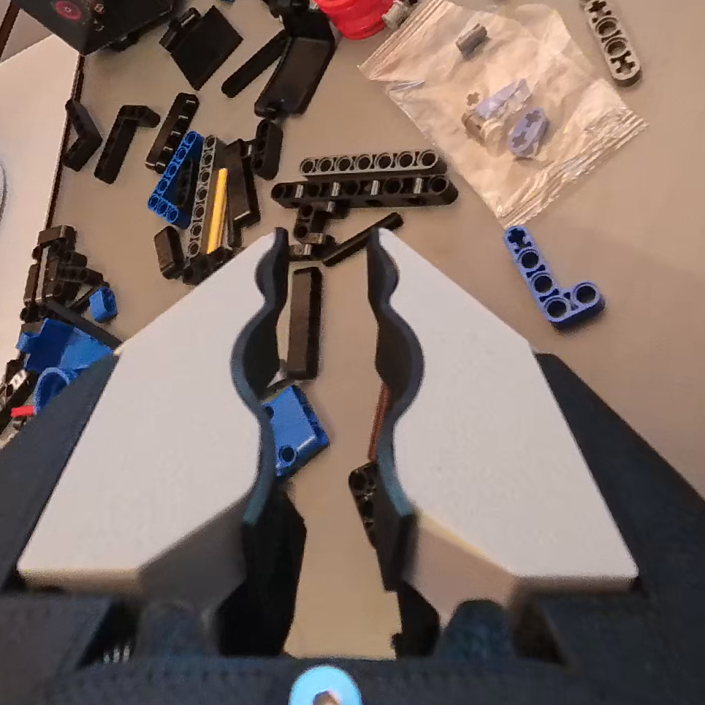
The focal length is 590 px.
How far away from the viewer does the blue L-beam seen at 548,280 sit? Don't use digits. Sixteen centimetres.
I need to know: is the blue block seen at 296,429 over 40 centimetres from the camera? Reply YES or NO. NO.
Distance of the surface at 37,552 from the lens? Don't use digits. Seven centimetres.
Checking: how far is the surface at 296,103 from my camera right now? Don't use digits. Twenty-two centimetres.
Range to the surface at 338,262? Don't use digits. Twenty centimetres.
